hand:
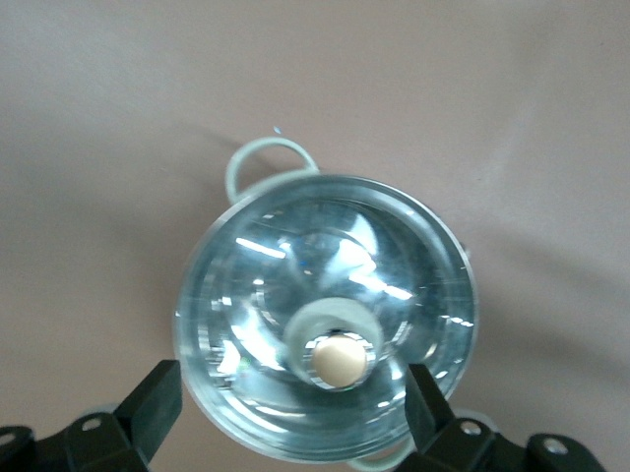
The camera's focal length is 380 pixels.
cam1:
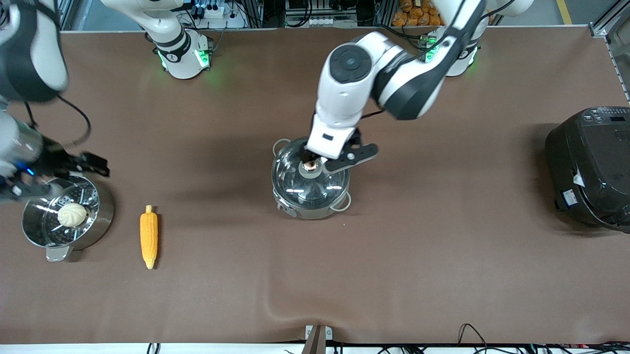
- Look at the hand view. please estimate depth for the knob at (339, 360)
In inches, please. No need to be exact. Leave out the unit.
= 9
